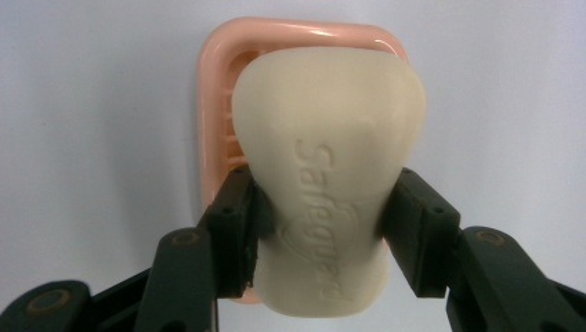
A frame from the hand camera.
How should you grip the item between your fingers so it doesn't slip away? Firmly but gently, by its narrow middle.
Is the point at <54, 287> nearer the camera than the point at <83, 166>, or is it the reverse? The point at <54, 287>
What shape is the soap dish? It is a rectangle with rounded corners.
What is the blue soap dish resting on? The dish is pink, on a whitish surface.
Would the pink soap dish at <217, 104> be more than 30 centimetres from the camera in this shot? (Y/N) N
